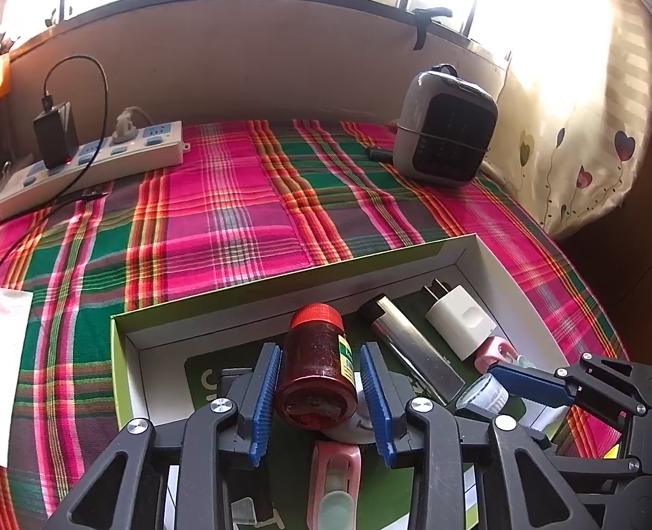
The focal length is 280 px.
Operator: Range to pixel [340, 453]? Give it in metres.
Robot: 0.10 m
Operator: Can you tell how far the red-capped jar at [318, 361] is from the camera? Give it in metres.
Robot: 0.10 m
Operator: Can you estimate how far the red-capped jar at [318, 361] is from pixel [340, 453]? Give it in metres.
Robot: 0.04 m
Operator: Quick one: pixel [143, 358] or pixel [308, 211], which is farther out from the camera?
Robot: pixel [308, 211]
